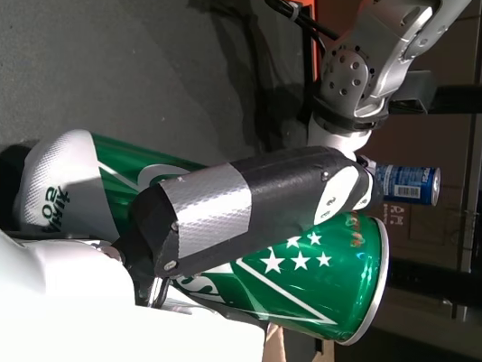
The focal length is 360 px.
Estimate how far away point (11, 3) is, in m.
0.163
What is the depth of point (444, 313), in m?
2.018
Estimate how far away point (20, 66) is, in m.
0.170
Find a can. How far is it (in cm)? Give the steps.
Position in the image: (406, 184)
Edge pixels: (406, 202), (409, 167)
Span in the image = √((409 − 406)² + (202 − 167)²) = 35 px
True span ≈ 4.7 cm
Distance = focal length × true span / span in the image = 360 × 4.7 / 35 = 48.3 cm
